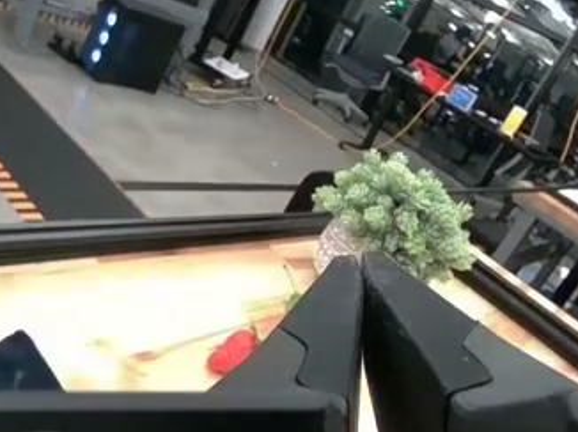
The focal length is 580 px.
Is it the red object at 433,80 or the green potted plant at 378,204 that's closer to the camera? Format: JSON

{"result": "green potted plant"}

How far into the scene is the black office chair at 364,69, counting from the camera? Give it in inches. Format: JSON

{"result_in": 194.4}

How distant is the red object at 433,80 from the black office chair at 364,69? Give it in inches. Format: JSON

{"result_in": 27.5}

